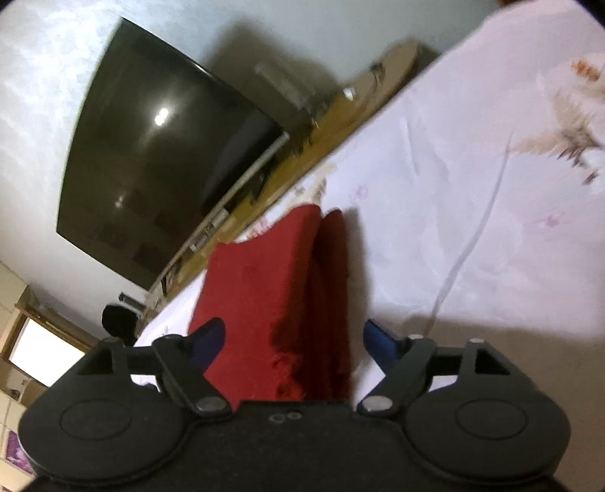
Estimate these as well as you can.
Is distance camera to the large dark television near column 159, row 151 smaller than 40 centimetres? Nope.
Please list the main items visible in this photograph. Gripper, red cloth, floral sheet, television, wooden shelf
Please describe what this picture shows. A black two-fingered gripper is positioned at a folded red cloth on a pale floral sheet, with a large dark television in the background of a tilted room view.
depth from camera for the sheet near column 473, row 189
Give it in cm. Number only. 17.0
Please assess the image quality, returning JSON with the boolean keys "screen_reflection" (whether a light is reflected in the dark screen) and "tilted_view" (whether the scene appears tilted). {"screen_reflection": true, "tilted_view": true}
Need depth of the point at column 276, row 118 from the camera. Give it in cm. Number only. 85.0
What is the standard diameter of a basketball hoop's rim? The rim of a standard basketball hoop has an inner diameter of 18 inches, or approximately 46 centimetres.
